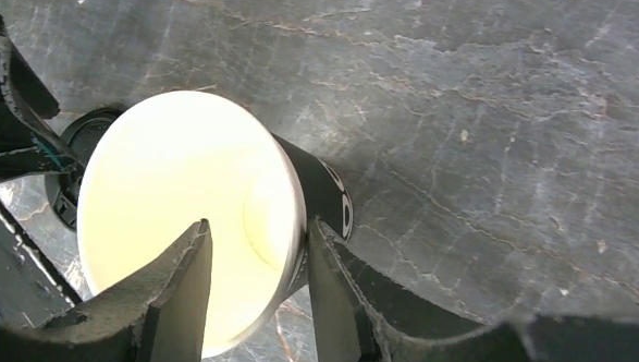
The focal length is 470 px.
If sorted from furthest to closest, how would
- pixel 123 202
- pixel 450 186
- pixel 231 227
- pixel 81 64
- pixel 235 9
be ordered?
pixel 81 64, pixel 235 9, pixel 450 186, pixel 231 227, pixel 123 202

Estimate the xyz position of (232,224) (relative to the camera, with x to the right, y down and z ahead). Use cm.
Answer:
(-4.0, 2.0, 21.2)

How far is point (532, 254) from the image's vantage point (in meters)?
0.221

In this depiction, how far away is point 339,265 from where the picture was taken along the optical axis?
10.4 centimetres

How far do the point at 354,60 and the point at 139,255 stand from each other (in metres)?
0.147

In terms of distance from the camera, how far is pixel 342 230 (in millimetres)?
231

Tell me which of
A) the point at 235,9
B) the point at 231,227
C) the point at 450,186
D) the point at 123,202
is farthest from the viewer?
the point at 235,9

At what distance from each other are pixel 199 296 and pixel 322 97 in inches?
6.37

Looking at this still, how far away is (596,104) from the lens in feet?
0.708

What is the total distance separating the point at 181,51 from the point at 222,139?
0.128 metres

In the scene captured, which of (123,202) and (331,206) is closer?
(123,202)

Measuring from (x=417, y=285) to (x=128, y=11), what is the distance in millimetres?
245

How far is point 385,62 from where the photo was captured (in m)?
0.244

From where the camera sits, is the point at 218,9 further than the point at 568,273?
Yes

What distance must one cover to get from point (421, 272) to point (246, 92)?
0.136m

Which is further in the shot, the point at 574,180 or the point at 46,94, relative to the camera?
the point at 46,94

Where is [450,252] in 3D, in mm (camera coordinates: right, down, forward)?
(61, 34, 232)

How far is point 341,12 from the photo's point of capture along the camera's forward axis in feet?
0.828

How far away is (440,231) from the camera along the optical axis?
23.3 cm

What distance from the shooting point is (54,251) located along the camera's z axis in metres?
0.311

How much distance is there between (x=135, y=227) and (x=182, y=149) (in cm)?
3.5

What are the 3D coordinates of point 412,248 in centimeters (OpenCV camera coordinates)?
(4.4, 3.3, 23.7)

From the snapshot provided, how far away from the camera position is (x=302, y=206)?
14.3cm
